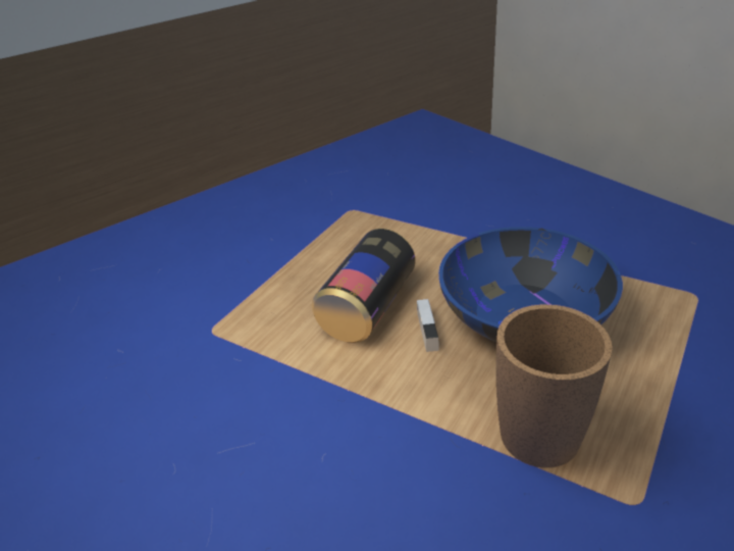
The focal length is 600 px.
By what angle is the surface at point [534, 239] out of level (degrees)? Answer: 71
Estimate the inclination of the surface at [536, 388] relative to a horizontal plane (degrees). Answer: 89
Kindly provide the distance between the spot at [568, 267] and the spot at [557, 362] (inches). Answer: 6.9
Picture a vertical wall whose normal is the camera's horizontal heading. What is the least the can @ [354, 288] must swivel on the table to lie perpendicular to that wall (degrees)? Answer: 28
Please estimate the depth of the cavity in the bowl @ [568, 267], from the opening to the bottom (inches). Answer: 1.9
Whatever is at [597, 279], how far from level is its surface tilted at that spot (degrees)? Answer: 58
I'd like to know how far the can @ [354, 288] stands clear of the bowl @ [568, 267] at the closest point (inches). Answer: 1.6
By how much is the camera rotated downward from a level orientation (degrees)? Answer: 36
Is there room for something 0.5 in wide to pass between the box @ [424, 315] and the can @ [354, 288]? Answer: yep
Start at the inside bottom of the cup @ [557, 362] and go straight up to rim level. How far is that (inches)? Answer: 4.0
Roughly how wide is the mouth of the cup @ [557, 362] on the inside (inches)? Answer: 2.8
